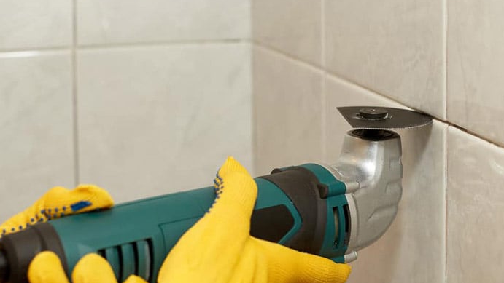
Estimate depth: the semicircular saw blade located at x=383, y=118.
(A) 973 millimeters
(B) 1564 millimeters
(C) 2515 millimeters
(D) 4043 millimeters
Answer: A
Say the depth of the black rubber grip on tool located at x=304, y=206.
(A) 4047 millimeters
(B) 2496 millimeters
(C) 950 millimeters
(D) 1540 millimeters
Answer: C
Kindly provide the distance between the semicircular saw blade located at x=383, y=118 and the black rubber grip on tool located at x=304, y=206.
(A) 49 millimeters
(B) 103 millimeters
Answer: B
